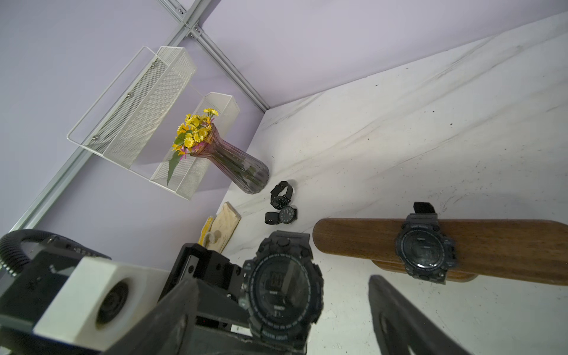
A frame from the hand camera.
Relative to my fingertips, how far to the side is the stand at pixel (354, 237)? I need it in millimetres. A rough figure will do. Positive means right. Answer: 98
Range to the stand at pixel (354, 237)? I need it in millimetres. A rough figure will do. Answer: 270
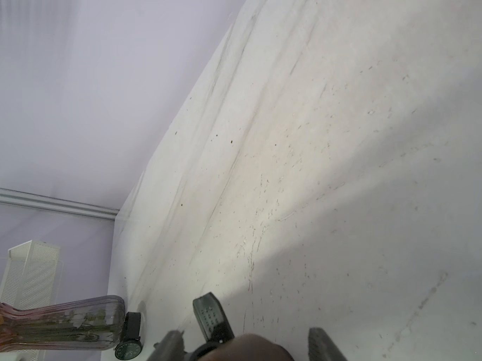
Relative to my fingertips, how far to the side is the loose black watch at pixel (128, 347)? I need it in millimetres. A rough figure will do. Count right as positive. Answer: -194
Range to the loose black watch at pixel (128, 347)? I need it in millimetres. A rough figure will do. Answer: 395
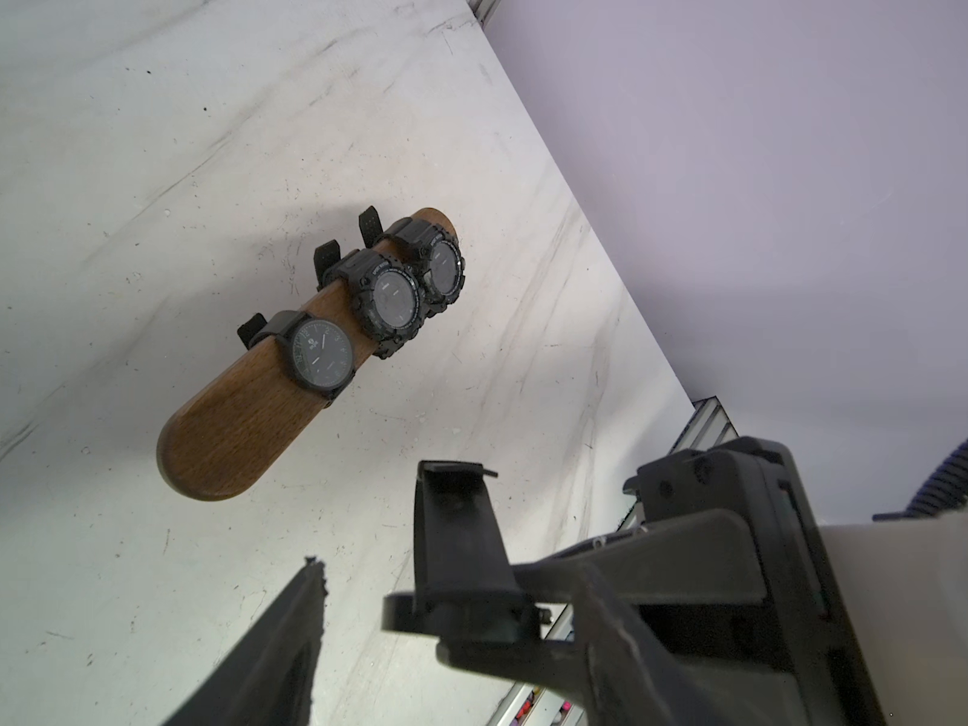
Relative to my fingertips, how far to the side is the brown wooden stand at pixel (234, 434)? I need it in millimetres. A rough figure will do. Count right as positive. Answer: -110
Range to the brown wooden stand at pixel (234, 434)? I need it in millimetres. A rough figure will do. Answer: 206
